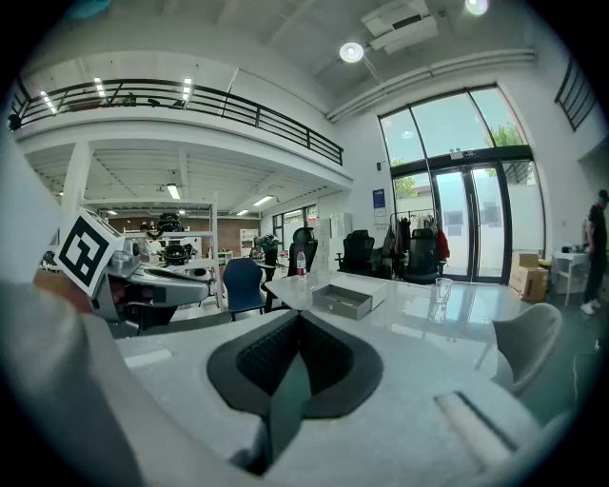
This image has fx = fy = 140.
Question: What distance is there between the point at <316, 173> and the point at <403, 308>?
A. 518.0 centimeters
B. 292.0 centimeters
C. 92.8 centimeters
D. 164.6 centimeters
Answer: B

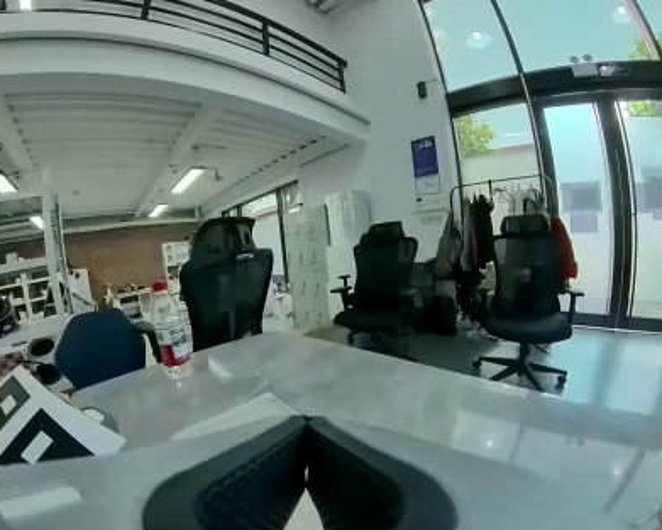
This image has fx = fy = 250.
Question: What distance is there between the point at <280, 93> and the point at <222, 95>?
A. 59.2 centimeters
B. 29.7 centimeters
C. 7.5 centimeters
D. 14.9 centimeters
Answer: A

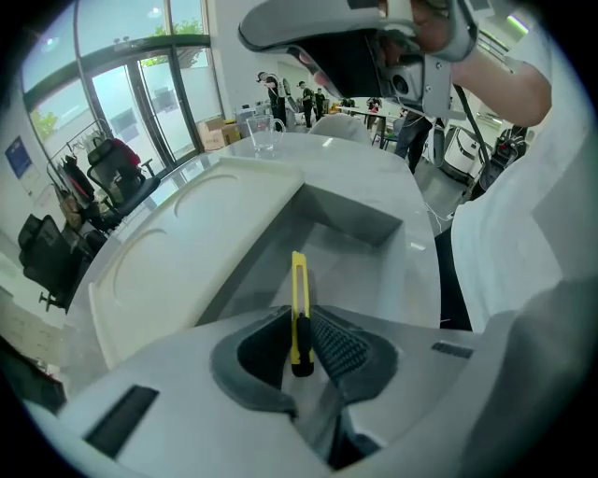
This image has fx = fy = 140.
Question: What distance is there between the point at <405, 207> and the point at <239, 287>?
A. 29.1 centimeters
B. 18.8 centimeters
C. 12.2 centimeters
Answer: A

